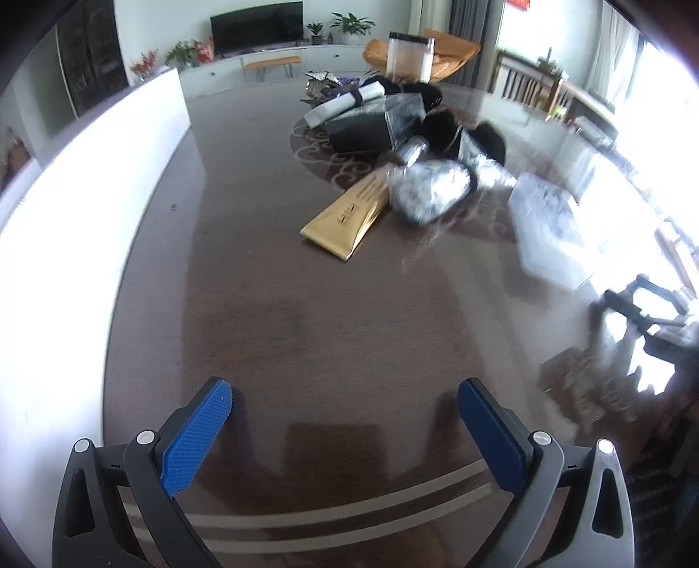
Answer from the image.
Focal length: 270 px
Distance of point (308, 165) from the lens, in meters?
About 0.205 m
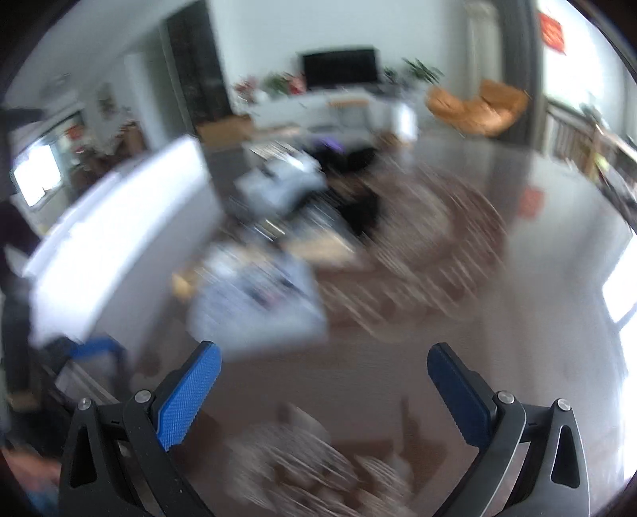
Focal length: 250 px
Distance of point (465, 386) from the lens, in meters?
About 0.071 m
